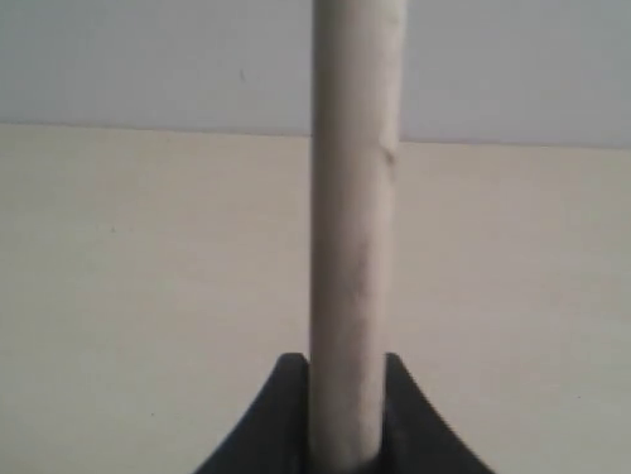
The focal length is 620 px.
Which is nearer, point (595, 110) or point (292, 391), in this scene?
point (292, 391)

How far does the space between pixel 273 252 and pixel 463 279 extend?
106 millimetres

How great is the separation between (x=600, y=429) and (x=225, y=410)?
152 mm

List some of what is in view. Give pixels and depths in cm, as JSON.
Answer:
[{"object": "paint brush", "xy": [352, 201], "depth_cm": 7.5}]

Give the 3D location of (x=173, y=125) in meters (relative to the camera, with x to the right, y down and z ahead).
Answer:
(-0.106, -0.083, 0.468)

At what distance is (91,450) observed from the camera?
0.847 feet

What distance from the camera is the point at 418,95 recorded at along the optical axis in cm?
41.9

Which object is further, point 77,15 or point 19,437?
point 77,15

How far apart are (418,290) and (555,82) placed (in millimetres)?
181

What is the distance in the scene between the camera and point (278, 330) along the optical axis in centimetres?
30.1

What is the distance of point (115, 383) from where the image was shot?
0.284 m

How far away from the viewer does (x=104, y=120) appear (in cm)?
47.7

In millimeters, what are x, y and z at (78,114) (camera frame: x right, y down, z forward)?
(-178, -93, 478)

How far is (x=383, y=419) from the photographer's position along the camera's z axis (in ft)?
0.298

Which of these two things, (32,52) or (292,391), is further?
(32,52)

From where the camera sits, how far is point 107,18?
42.4cm

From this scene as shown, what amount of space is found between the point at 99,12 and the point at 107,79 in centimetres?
4.8

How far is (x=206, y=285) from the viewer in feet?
1.088
